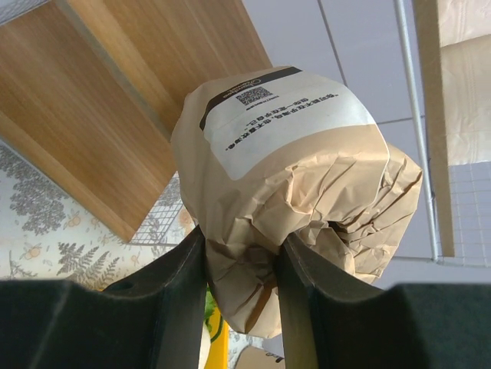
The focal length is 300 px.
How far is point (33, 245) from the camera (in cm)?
35.6
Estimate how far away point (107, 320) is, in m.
0.04
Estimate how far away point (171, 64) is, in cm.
22.1
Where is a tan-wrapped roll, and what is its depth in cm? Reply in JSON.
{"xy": [261, 180], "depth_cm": 10.4}
